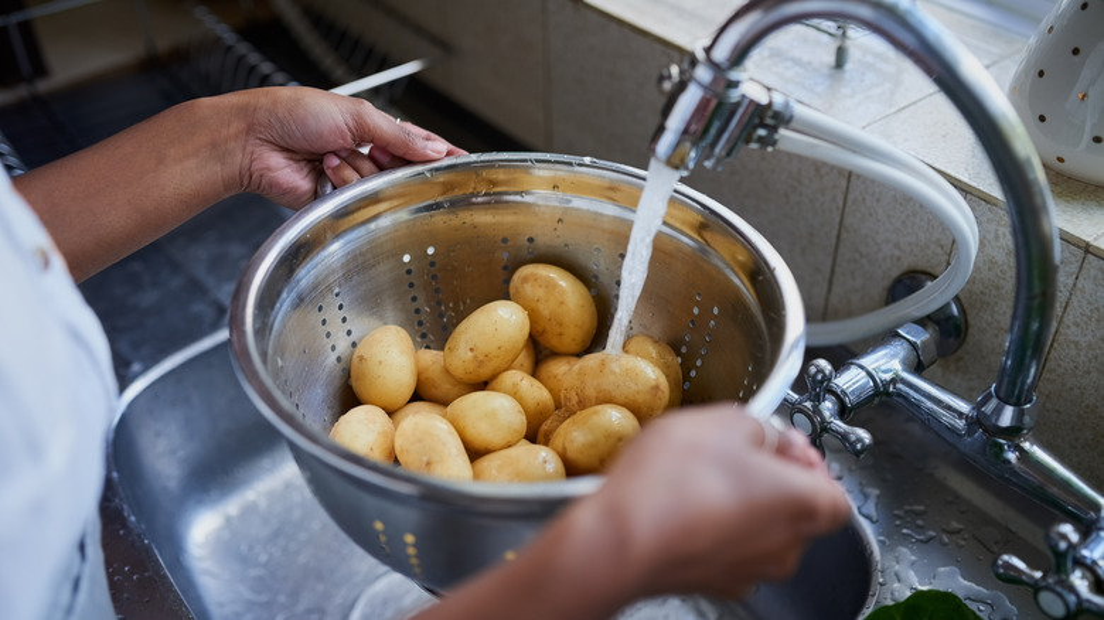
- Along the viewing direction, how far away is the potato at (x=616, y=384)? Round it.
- Around 75 cm.
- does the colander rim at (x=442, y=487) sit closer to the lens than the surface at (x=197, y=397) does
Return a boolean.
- True
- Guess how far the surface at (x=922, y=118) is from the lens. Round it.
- Around 95 cm.
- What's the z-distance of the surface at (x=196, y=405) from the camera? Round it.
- Around 99 cm.
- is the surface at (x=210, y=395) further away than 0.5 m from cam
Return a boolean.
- True
